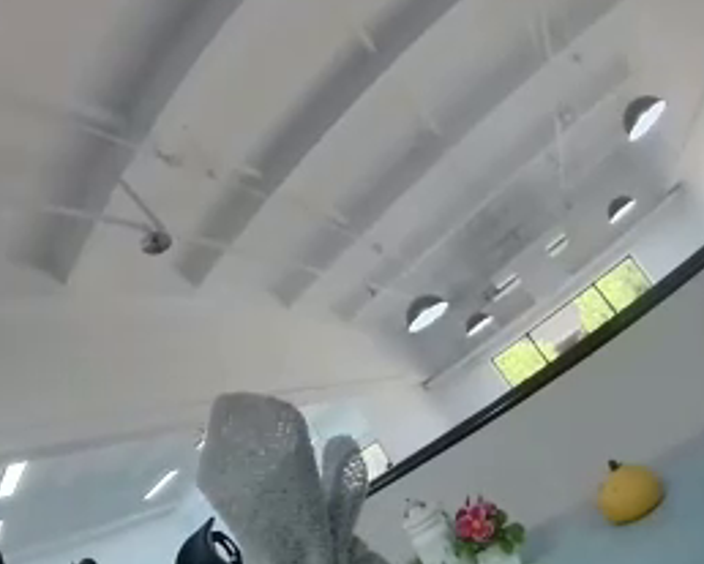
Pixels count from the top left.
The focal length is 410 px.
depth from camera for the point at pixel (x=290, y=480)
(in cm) 10
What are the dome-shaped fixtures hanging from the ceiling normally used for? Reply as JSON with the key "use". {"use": "lighting the room"}
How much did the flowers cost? Can't tell from the photo.
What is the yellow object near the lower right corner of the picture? It looks like a small yellow pumpkin with a dark stem.
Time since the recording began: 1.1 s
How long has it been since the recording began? 1.1 s
